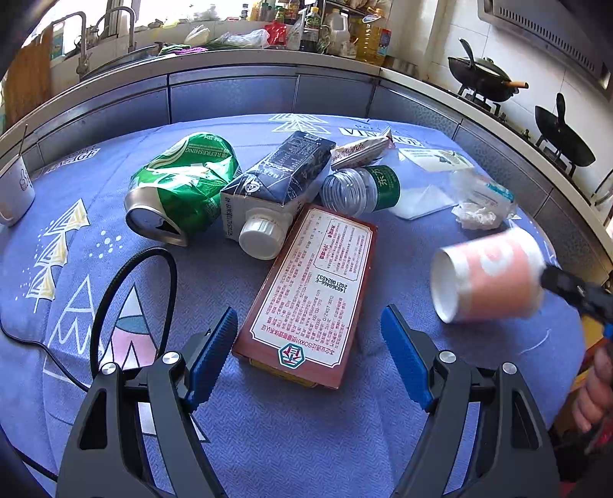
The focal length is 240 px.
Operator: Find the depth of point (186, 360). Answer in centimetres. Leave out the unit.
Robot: 7.0
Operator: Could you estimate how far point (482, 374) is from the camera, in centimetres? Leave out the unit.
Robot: 6.0
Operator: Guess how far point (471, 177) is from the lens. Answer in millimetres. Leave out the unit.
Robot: 239
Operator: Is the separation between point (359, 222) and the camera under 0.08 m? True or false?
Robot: false
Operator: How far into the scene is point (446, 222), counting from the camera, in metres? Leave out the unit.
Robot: 0.238
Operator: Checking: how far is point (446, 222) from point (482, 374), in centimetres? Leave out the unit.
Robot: 21.7
